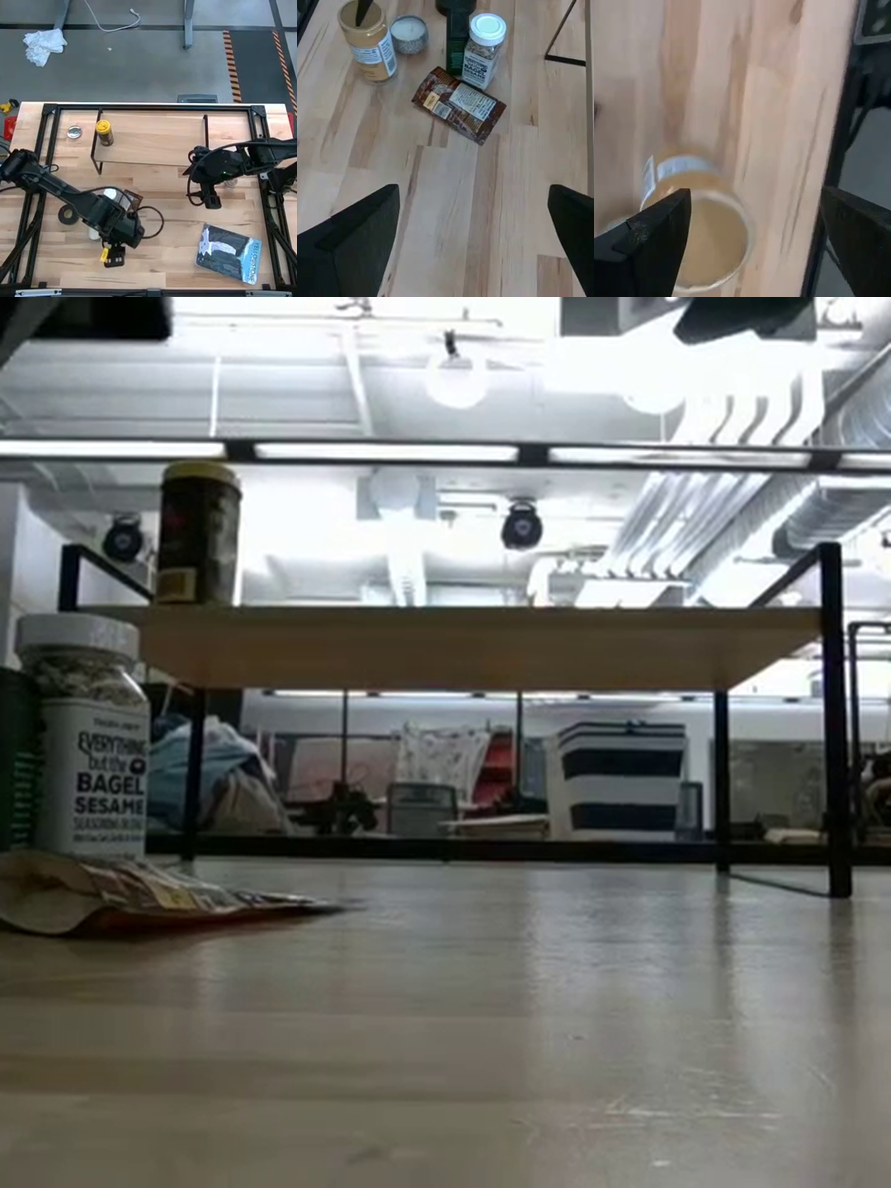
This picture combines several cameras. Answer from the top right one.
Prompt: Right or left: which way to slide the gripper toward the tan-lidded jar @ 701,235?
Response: Left.

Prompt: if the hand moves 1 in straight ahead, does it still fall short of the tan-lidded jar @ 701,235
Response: No.

